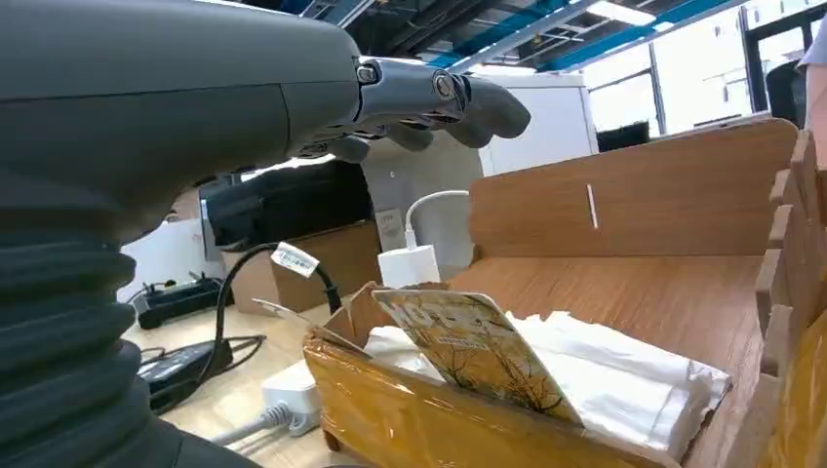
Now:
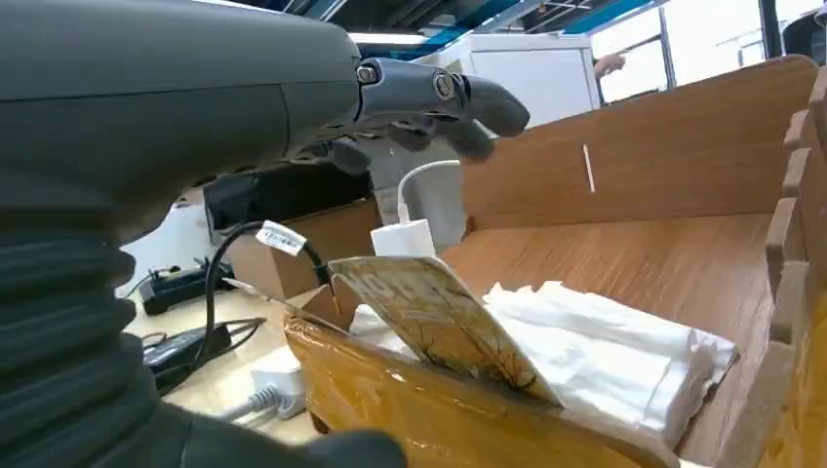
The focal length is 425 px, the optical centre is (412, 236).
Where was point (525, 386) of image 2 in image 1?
[549, 408]
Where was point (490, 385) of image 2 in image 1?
[515, 406]
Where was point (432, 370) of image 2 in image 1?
[458, 392]
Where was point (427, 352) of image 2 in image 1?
[455, 375]
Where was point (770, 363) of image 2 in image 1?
[761, 392]
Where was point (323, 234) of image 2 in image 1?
[324, 253]
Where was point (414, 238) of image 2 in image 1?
[422, 263]
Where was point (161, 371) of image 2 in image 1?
[167, 386]
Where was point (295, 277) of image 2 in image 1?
[295, 295]
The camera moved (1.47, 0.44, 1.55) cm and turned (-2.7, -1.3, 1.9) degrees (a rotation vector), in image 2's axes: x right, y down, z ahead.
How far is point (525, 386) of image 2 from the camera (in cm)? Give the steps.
Match in image 1: (549, 408)
Lens distortion: small
Without the rotation = (549, 408) rotated by (2.7, 1.3, -1.9) degrees = (562, 382)
Disparity in x = 562 - 525 = 37 px
Pixels from centre = 562 - 412 = 150 px
Depth = (focal length * move right - pixels from centre * move ahead) / disparity = (425 * 1.47 - 150 * 1.55) / 37 = (624.75 - 232.5) / 37 = 392.25 / 37 = 10.6 cm
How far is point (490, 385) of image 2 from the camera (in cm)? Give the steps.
Match in image 1: (515, 406)
Lens distortion: small
Without the rotation = (515, 406) rotated by (2.7, 1.3, -1.9) degrees = (529, 381)
Disparity in x = 529 - 490 = 39 px
Pixels from centre = 529 - 412 = 117 px
Depth = (focal length * move right - pixels from centre * move ahead) / disparity = (425 * 1.47 - 117 * 1.55) / 39 = (624.75 - 181.35) / 39 = 443.4 / 39 = 11.4 cm
